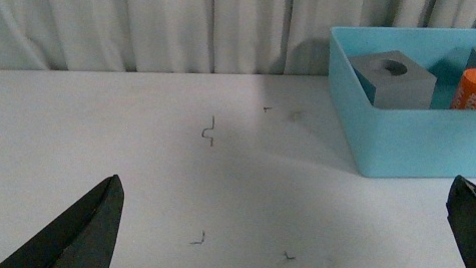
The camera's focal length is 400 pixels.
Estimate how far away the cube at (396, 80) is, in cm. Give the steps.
True size ≈ 9.5 cm
Opposite edges: (360, 80), (435, 80)
Apparent size = 435 - 360 = 75 px
Distance = focal length × true size / apparent size = 400 × 9.5 / 75 = 50.7 cm
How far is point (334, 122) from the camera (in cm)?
57.6
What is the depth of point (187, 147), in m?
0.529
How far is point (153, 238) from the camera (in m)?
0.405
